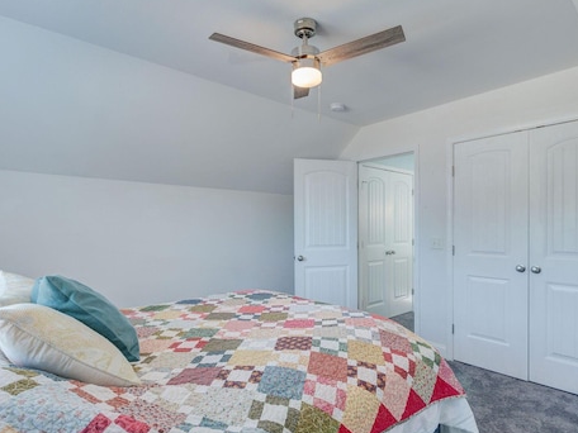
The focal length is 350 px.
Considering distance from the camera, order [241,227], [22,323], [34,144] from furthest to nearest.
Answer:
[241,227] > [34,144] > [22,323]

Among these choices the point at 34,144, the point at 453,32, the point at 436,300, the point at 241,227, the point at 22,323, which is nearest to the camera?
the point at 22,323

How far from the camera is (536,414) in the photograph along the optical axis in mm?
2225

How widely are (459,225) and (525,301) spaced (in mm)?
815

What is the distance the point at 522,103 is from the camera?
283cm

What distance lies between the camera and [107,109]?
279 centimetres

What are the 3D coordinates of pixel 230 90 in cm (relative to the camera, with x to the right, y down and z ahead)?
(-49, -107, 309)

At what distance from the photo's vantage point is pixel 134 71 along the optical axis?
2639 millimetres

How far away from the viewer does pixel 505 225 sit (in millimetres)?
2909

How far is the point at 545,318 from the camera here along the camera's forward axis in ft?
8.71

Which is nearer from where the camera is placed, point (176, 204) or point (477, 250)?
point (477, 250)

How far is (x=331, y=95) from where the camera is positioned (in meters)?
3.17

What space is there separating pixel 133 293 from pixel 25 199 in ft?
3.85

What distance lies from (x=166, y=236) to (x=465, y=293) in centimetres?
294

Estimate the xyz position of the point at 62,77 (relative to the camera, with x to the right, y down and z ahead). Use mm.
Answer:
(-1515, -928, 2487)

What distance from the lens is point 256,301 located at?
2250 millimetres

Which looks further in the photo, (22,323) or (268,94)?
(268,94)

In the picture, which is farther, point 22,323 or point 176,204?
point 176,204

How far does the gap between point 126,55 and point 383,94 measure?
2.02 m

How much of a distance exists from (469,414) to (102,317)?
5.10ft

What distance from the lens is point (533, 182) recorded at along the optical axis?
276 centimetres

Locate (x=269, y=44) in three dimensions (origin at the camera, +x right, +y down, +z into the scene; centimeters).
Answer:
(-12, -109, 231)

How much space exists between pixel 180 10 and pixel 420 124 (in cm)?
243
